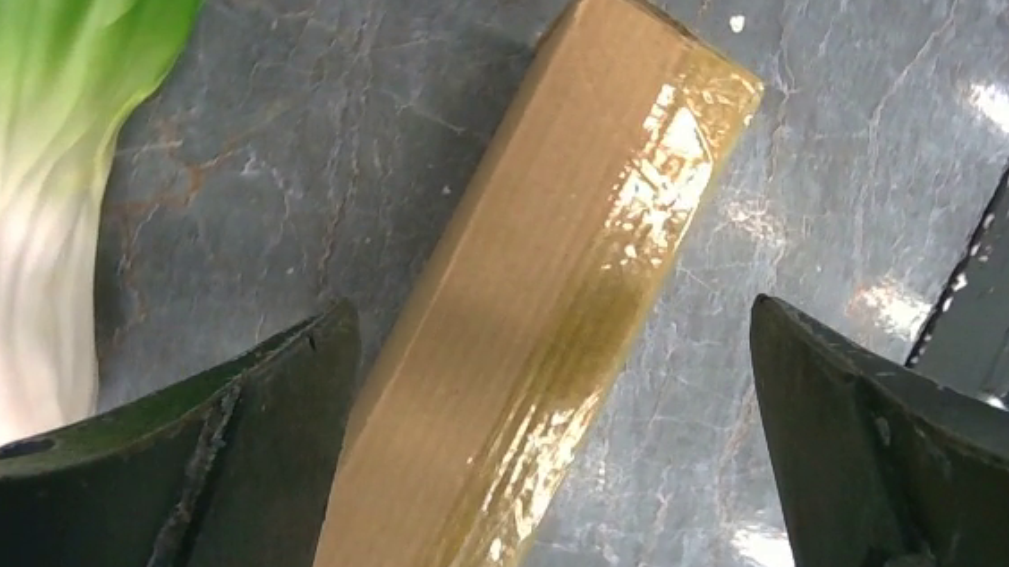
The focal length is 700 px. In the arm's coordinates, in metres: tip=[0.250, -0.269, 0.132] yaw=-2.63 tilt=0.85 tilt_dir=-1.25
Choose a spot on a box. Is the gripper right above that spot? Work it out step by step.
Box: pixel (503, 355)
Going straight down, the gripper lands at: (530, 300)
Gap right in the picture ≈ -0.006 m
Gap up in the picture ≈ -0.014 m
Picture right, in the arm's axes = (cos(yaw), sin(yaw)) = (cos(-2.63), sin(-2.63)) = (-0.872, -0.490)
Picture up, in the arm's axes = (-sin(yaw), cos(yaw)) = (0.490, -0.872)
Move = gap right × picture right + gap up × picture up = -0.006 × (-0.872, -0.490) + (-0.014) × (0.490, -0.872) = (-0.002, 0.015) m
Goal = tip + move = (0.250, -0.269) + (-0.002, 0.015) = (0.248, -0.254) m
Length of the move = √((-0.002)² + 0.015²) = 0.015 m
Lined up (within 0.02 m)? 0.015 < 0.02, so yes
